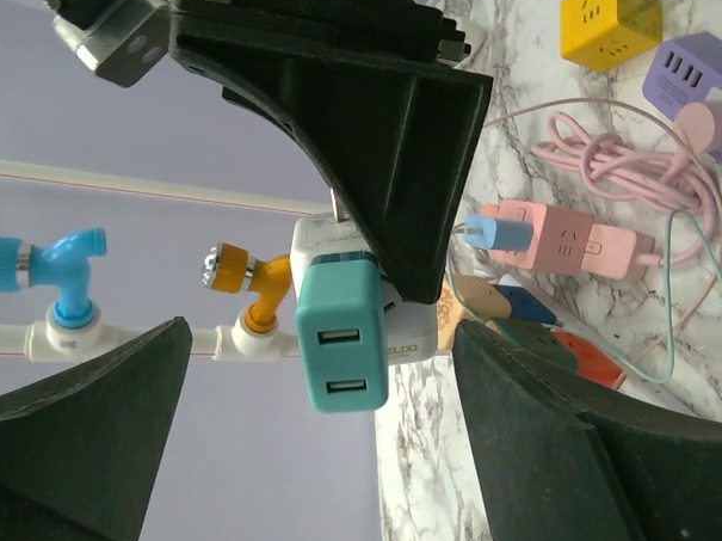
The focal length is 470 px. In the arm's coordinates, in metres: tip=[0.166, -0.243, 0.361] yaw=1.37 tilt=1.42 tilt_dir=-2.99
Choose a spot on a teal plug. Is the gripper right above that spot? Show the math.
Teal plug: pixel (340, 340)
Spot straight below the gripper: right of the picture
Offset right in the picture ≈ 0.010 m (measured parallel to the ground, though from here the point appears left of the landing spot)
Offset up in the picture ≈ -0.004 m
Picture right, in the arm's axes = (cos(yaw), sin(yaw)) = (cos(1.37), sin(1.37)) = (0.199, 0.980)
Picture up, in the arm's axes = (-sin(yaw), cos(yaw)) = (-0.980, 0.199)
Move = offset right · picture right + offset up · picture up = 0.010 · (0.199, 0.980) + (-0.004) · (-0.980, 0.199) = (0.006, 0.009) m
Target = tip + move = (0.166, -0.243) + (0.006, 0.009) = (0.172, -0.234) m
Length of the move = √(0.006² + 0.009²) = 0.011 m
Lined up (within 0.02 m)? 0.011 < 0.02, so yes
